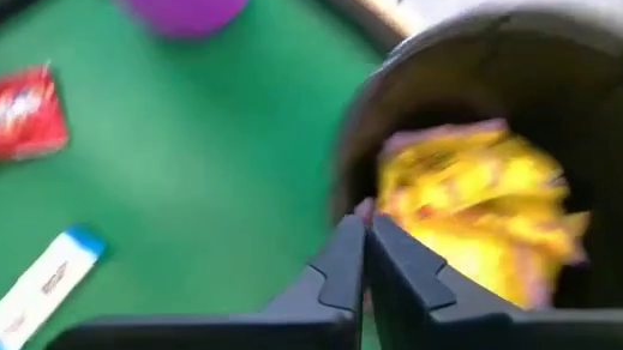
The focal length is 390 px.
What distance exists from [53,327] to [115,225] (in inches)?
2.98

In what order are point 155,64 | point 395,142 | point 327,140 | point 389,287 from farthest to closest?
point 155,64
point 327,140
point 395,142
point 389,287

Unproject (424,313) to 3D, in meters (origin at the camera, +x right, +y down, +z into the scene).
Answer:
(0.017, 0.021, 0.059)

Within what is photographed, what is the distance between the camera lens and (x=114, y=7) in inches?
13.51

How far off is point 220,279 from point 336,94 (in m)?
0.165

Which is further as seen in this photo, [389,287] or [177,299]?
[177,299]

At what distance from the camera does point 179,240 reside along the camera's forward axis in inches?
11.23

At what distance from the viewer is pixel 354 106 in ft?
0.525

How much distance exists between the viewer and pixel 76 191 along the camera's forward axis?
0.980 feet

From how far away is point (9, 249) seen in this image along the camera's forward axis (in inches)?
11.36

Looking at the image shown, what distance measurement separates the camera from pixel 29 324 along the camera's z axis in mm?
268

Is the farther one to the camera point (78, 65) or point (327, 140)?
point (78, 65)

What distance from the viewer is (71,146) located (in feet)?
1.013

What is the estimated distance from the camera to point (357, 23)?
32.2 centimetres

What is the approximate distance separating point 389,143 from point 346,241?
16.5 cm

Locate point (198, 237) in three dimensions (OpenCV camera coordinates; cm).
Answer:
(-8.0, 4.5, 28.5)

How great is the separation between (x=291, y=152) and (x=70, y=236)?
16.6 cm

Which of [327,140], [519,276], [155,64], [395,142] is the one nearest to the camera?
[519,276]

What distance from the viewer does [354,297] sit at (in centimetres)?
6.3

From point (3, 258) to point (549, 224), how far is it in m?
0.360

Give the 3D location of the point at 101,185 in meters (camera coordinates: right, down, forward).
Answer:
(-0.157, 0.007, 0.299)

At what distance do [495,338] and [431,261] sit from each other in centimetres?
3.6

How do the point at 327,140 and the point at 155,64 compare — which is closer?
the point at 327,140
